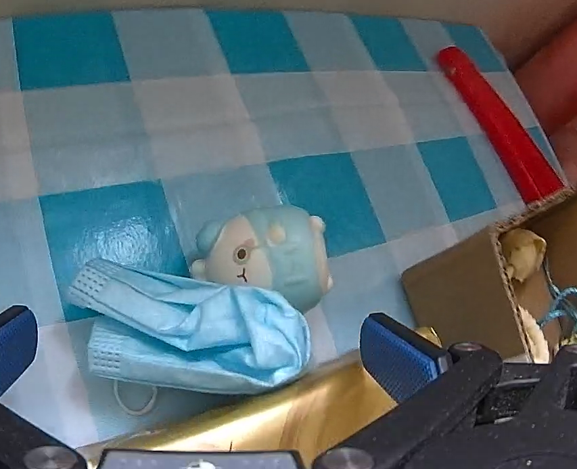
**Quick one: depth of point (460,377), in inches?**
3.3in.

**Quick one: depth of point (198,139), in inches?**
9.5in.

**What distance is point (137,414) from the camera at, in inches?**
7.2in.

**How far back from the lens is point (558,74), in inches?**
19.7in.

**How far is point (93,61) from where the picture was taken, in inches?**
9.1in.

